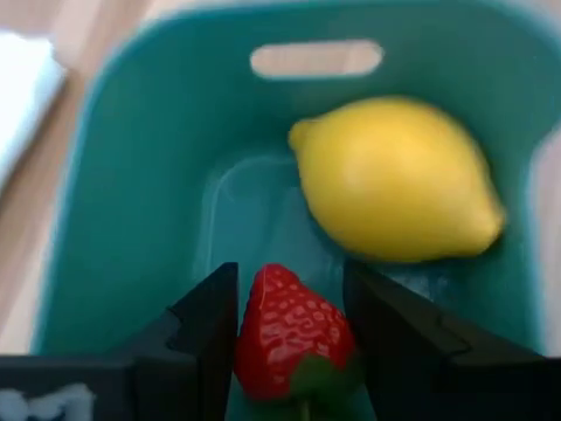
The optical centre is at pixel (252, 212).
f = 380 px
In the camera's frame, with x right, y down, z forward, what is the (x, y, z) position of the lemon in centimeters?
3.3, -0.8, 9.0
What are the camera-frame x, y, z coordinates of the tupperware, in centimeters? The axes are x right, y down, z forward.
-3.5, -1.0, 10.1
